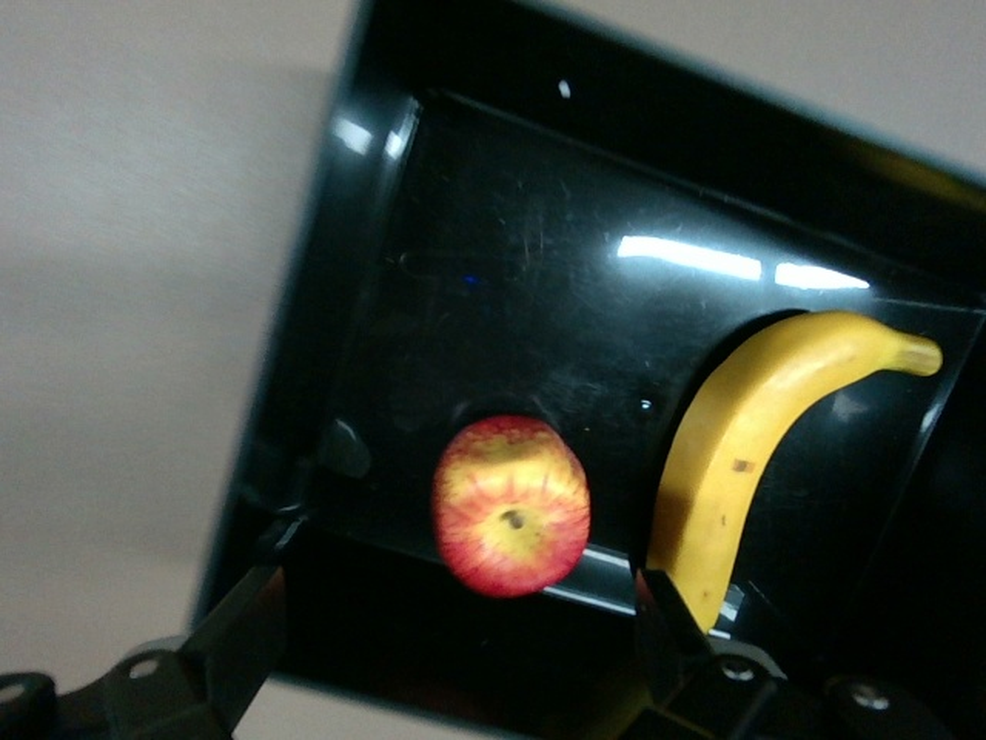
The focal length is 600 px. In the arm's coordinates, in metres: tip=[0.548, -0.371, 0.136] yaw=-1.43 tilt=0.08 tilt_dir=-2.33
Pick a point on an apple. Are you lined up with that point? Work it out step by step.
Apple: at (512, 492)
Spot straight below the gripper: (462, 502)
Gap right in the picture: about 0.021 m
Gap up in the picture: about 0.003 m
Picture right, in the arm's axes = (cos(yaw), sin(yaw)) = (cos(-1.43), sin(-1.43)) = (0.140, -0.990)
Picture up, in the arm's axes = (-sin(yaw), cos(yaw)) = (0.990, 0.140)
Move = gap right * picture right + gap up * picture up = 0.021 * (0.140, -0.990) + 0.003 * (0.990, 0.140) = (0.006, -0.020) m
Goal = tip + move = (0.548, -0.371) + (0.006, -0.020) = (0.554, -0.391) m
Distance to move = sqrt(0.006^2 + (-0.020)^2) = 0.021 m
Lined up (within 0.02 m)? 0.021 >= 0.02, so no
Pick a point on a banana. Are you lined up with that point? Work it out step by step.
Banana: at (806, 355)
Spot straight below the gripper: (462, 502)
Gap right in the picture: about 0.154 m
Gap up in the picture: about 0.052 m
Picture right, in the arm's axes = (cos(yaw), sin(yaw)) = (cos(-1.43), sin(-1.43)) = (0.140, -0.990)
Picture up, in the arm's axes = (-sin(yaw), cos(yaw)) = (0.990, 0.140)
Move = gap right * picture right + gap up * picture up = 0.154 * (0.140, -0.990) + 0.052 * (0.990, 0.140) = (0.073, -0.145) m
Goal = tip + move = (0.548, -0.371) + (0.073, -0.145) = (0.621, -0.516) m
Distance to move = sqrt(0.073^2 + (-0.145)^2) = 0.162 m
Lined up (within 0.02 m)? 0.162 >= 0.02, so no
